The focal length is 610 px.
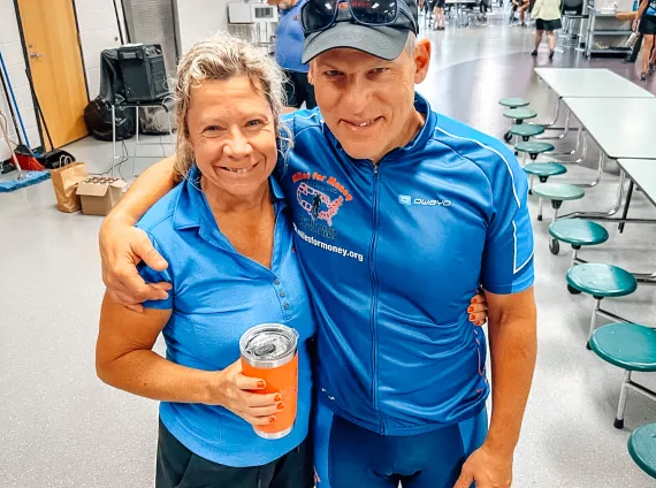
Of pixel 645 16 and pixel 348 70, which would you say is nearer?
pixel 348 70

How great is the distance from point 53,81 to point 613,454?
663 cm

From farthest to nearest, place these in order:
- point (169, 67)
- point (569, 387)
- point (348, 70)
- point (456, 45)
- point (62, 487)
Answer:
point (456, 45)
point (169, 67)
point (569, 387)
point (62, 487)
point (348, 70)

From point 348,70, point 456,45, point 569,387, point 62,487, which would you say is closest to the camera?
point 348,70

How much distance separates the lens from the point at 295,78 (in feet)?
17.9

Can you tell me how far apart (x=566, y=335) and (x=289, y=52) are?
10.5 feet

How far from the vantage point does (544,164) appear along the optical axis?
187 inches

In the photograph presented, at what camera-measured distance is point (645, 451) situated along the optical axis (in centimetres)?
196

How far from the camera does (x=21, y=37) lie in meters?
6.35

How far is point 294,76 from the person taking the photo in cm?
546

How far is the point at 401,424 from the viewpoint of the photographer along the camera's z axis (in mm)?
1357

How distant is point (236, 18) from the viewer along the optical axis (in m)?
10.4

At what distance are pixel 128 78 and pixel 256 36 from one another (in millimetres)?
5028

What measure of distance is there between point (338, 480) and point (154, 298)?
622 mm

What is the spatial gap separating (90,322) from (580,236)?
2860 mm

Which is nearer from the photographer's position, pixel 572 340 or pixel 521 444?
pixel 521 444

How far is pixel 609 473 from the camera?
96.6 inches

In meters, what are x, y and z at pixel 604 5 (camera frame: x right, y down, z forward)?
(5.33, -4.60, 11.54)

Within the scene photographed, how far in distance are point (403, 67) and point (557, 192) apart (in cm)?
330

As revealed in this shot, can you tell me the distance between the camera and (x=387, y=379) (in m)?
1.32

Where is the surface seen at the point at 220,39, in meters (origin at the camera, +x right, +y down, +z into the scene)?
(-0.22, -0.43, 1.26)

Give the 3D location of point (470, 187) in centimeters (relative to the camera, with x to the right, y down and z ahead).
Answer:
(29, -11, 122)
